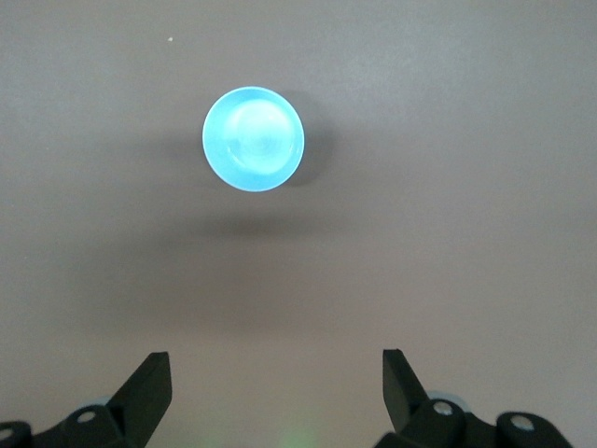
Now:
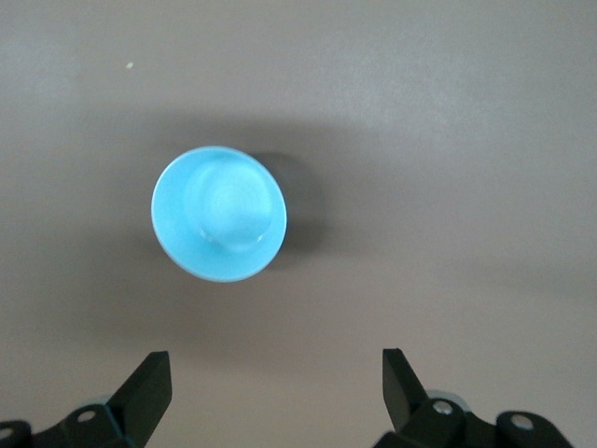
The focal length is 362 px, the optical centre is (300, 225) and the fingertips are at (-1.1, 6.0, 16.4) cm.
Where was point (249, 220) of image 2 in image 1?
[273, 145]
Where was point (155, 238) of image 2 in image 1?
[204, 164]
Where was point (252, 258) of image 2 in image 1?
[278, 171]
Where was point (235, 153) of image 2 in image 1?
[263, 90]
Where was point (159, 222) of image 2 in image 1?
[208, 152]
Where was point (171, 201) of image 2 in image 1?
[215, 139]
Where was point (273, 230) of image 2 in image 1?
[293, 149]
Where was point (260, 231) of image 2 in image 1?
[283, 151]
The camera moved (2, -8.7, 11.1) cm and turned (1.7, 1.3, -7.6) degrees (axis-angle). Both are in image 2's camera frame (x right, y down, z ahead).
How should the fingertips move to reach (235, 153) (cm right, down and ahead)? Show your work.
Same point in image 1: (263, 90)
Lens distortion: small
With the camera's turn undone = (263, 90) rotated by (-1.7, -1.3, 7.6) degrees = (272, 98)
Parallax in y = 98 − 153 = -55 px
Pixels from centre = 98 − 225 = -127 px
Depth = (focal length × move down − pixels from centre × move ahead) ÷ parallax = (362 × (-8.7) − (-127) × 11.1) ÷ (-55) = (-3149.4 − (-1409.7)) ÷ (-55) = -1739.7 ÷ (-55) = 31.6 cm
Right of the camera = (x − centre x) × depth ÷ focal length = (235 − 300) × 31.6 ÷ 362 = -5.7 cm
Down from the camera = (y − centre y) × depth ÷ focal length = (153 − 225) × 31.6 ÷ 362 = -6.3 cm
From the fingertips = (right, down, depth) − fingertips = (-5.7, -6.3, 31.6) − (-1.1, 6.0, 16.4) = (-4.6, -12.3, 15.2) cm
Between the fingers? no
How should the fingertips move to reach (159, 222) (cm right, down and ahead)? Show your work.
Same point in image 1: (208, 152)
Lens distortion: small
With the camera's turn undone = (208, 152) rotated by (-1.7, -1.3, 7.6) degrees = (210, 151)
Parallax in y = 151 − 222 = -71 px
Pixels from centre = 151 − 225 = -74 px
Depth = (focal length × move down − pixels from centre × move ahead) ÷ parallax = (362 × (-8.7) − (-74) × 11.1) ÷ (-71) = (-3149.4 − (-821.4)) ÷ (-71) = -2328 ÷ (-71) = 32.8 cm
Right of the camera = (x − centre x) × depth ÷ focal length = (159 − 300) × 32.8 ÷ 362 = -12.8 cm
Down from the camera = (y − centre y) × depth ÷ focal length = (222 − 225) × 32.8 ÷ 362 = -0.3 cm
From the fingertips = (right, down, depth) − fingertips = (-12.8, -0.3, 32.8) − (-1.1, 6.0, 16.4) = (-11.7, -6.3, 16.4) cm
Between the fingers? no
